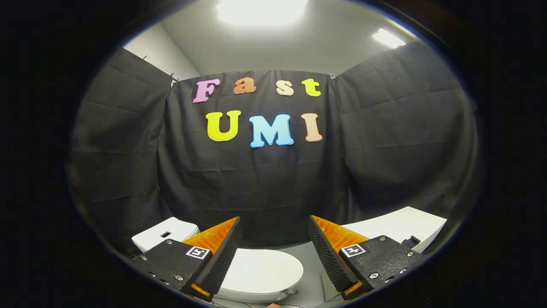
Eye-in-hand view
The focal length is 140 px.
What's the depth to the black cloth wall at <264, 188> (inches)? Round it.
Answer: 43 inches, roughly.
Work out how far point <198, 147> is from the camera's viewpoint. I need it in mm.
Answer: About 1066 millimeters from the camera.
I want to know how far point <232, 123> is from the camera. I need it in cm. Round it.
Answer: 116 centimeters from the camera.
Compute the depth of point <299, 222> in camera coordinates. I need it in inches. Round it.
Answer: 43 inches.
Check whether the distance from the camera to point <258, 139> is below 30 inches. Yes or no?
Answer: no
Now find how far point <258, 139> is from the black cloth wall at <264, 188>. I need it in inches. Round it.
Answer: Looks like 18 inches.
